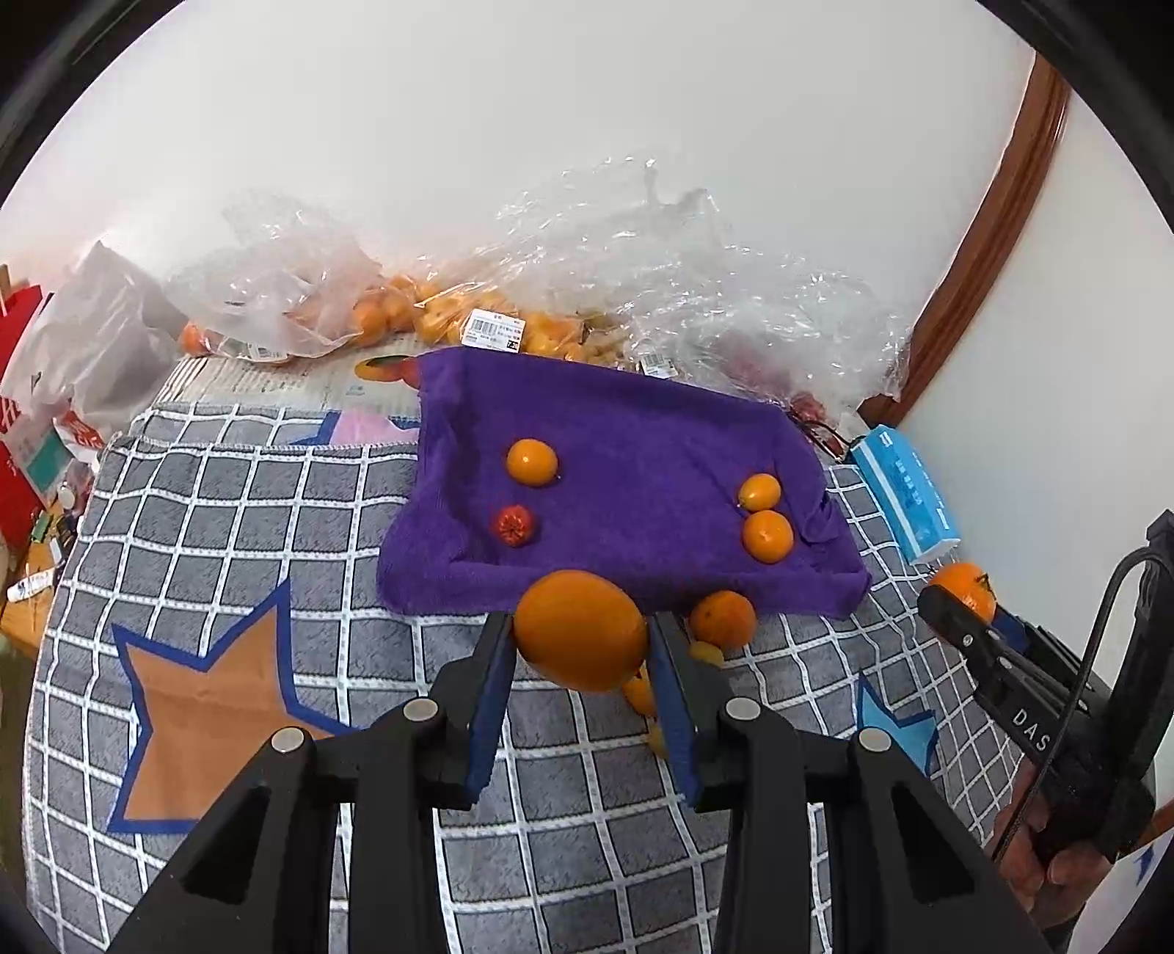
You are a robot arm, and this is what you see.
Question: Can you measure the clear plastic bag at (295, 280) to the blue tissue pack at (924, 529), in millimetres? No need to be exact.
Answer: 595

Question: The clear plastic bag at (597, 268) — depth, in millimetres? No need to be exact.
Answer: 388

